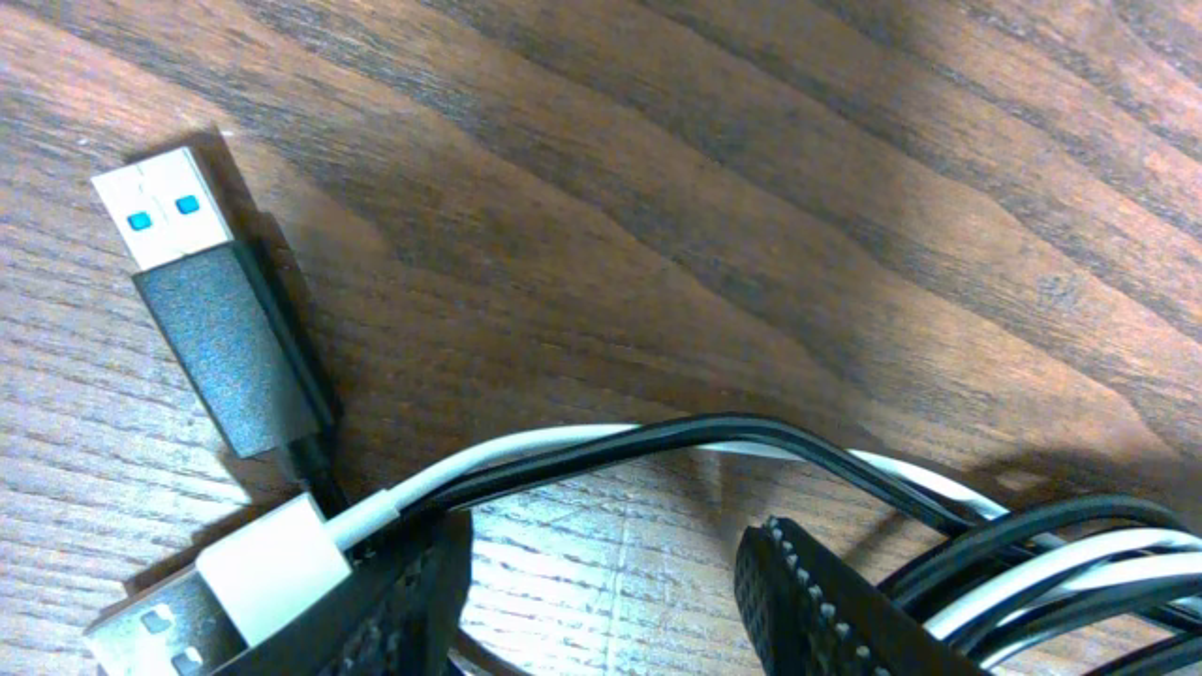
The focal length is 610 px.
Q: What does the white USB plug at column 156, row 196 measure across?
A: 0.5 inches.
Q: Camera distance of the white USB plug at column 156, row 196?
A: 3.0 inches.
